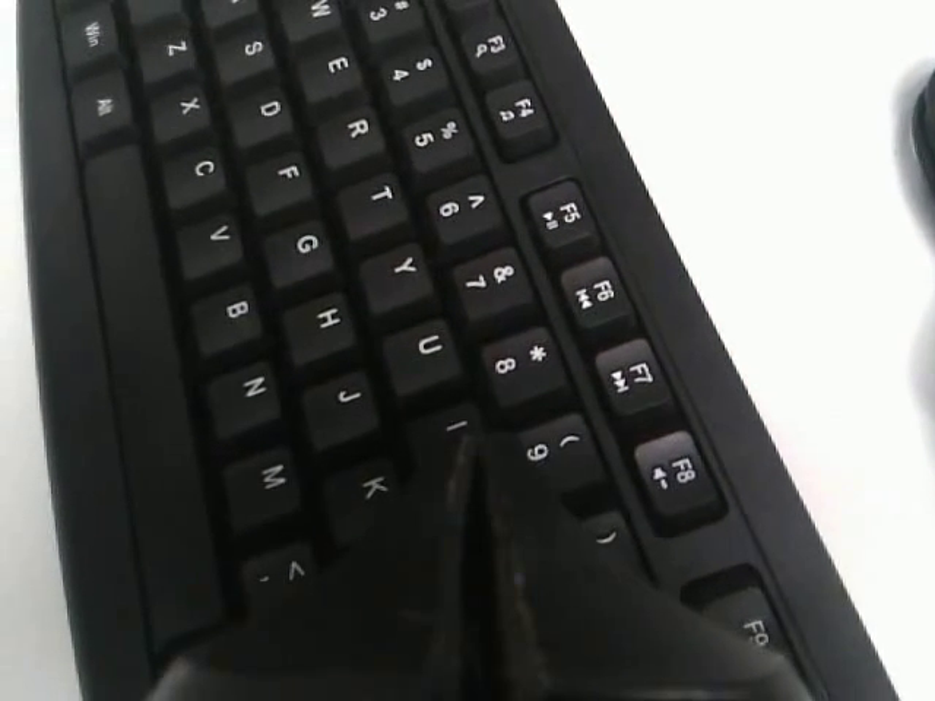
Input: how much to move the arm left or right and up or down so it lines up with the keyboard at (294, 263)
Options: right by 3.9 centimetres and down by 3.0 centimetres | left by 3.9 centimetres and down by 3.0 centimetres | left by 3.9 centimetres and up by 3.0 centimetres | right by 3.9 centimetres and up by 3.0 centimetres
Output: left by 3.9 centimetres and up by 3.0 centimetres
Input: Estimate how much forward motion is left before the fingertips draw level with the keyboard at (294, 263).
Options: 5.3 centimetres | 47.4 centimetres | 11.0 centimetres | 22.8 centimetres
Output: 5.3 centimetres
